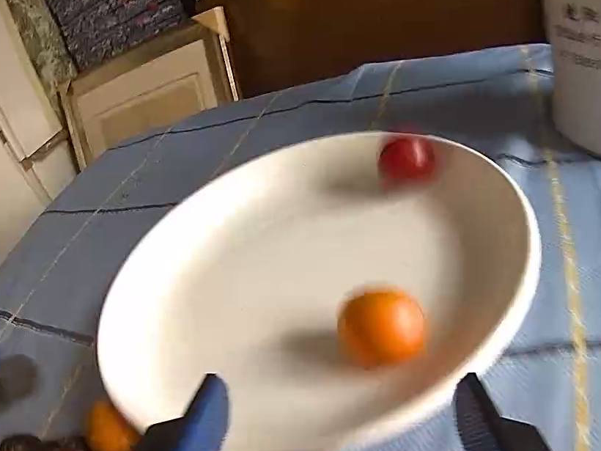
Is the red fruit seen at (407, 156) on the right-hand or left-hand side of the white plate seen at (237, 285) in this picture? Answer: right
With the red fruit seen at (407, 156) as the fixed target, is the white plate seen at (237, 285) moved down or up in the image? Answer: up
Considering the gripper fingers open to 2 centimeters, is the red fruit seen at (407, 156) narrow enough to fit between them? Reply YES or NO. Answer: NO
